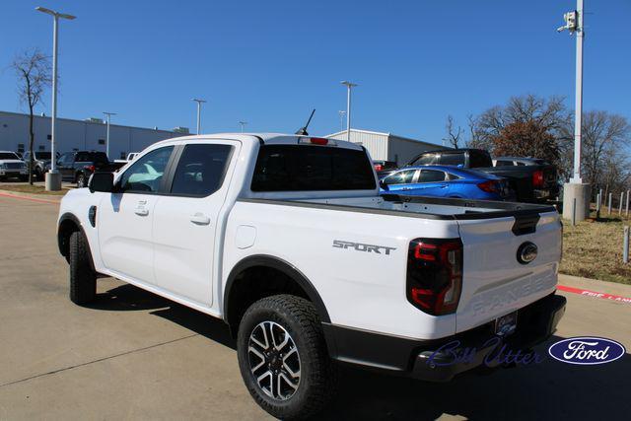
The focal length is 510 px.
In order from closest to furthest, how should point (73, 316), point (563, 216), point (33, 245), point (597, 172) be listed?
point (73, 316)
point (33, 245)
point (563, 216)
point (597, 172)

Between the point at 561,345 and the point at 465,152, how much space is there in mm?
10825

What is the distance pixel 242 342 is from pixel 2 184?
29.0 m

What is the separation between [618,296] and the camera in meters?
6.29

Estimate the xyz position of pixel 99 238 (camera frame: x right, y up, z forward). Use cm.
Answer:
(-211, -27, 494)

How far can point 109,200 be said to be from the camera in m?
4.83

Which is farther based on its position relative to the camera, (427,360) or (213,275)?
(213,275)

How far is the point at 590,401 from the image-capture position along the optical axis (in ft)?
11.7

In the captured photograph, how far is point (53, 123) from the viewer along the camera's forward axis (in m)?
23.1

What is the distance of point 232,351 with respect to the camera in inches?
170

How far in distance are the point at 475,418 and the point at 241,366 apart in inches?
62.2

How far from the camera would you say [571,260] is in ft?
26.1

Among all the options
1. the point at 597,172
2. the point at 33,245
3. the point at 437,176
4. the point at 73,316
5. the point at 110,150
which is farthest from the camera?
the point at 110,150

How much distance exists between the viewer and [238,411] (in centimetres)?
330

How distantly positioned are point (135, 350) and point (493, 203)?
328 cm

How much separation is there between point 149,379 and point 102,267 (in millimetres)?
1683

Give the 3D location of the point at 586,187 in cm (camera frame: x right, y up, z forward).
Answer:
(701, 59, 1309)

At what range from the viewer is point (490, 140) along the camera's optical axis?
56.5 meters

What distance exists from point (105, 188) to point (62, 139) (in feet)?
200

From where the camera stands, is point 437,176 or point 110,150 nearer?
point 437,176

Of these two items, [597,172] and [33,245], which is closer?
[33,245]

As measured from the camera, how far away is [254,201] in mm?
3438

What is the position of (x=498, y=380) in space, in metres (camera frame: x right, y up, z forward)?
(1.42, -1.32, 3.94)
